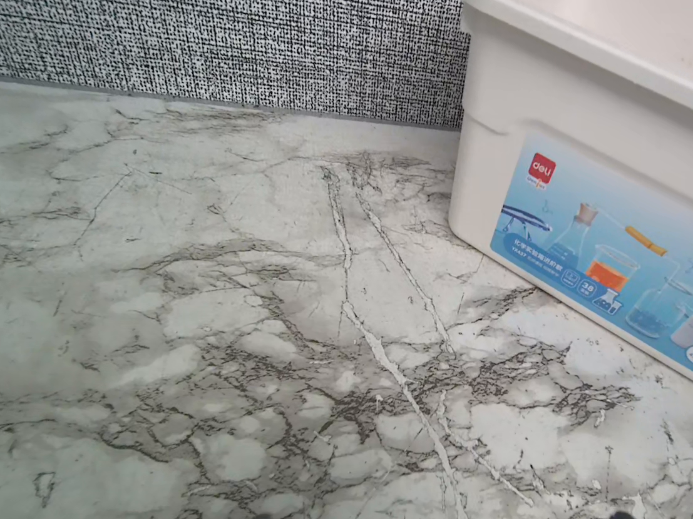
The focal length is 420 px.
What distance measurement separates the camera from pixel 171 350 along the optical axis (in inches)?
10.75

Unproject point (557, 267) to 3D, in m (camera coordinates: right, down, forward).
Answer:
(0.155, 0.005, 0.283)

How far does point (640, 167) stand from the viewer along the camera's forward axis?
210 millimetres

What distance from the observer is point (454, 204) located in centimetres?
32.9

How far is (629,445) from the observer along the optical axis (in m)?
0.227

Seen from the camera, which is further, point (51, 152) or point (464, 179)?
point (51, 152)

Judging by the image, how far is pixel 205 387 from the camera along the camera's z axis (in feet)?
0.843

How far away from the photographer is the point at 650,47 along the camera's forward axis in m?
0.340

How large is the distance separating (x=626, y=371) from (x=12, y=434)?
0.360 m

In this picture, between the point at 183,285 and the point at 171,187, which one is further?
the point at 171,187

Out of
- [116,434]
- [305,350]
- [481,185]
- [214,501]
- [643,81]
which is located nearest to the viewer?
[643,81]

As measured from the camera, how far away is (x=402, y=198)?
15.12 inches

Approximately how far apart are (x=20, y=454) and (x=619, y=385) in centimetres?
34.3

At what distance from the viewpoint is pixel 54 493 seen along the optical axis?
22.0 centimetres

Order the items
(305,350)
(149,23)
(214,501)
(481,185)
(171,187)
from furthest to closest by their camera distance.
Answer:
(149,23)
(171,187)
(481,185)
(305,350)
(214,501)

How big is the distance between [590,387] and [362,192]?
241 millimetres

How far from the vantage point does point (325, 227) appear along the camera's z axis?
13.90 inches

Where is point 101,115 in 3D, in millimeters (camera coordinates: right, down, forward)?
(-204, -114, 434)

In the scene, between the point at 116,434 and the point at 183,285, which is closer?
the point at 116,434

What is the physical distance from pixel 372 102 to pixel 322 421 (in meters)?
0.373

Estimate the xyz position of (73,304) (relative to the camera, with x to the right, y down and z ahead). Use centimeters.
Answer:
(-15.9, 2.7, 29.4)

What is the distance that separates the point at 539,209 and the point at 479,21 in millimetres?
114

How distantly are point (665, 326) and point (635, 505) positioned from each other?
0.369ft
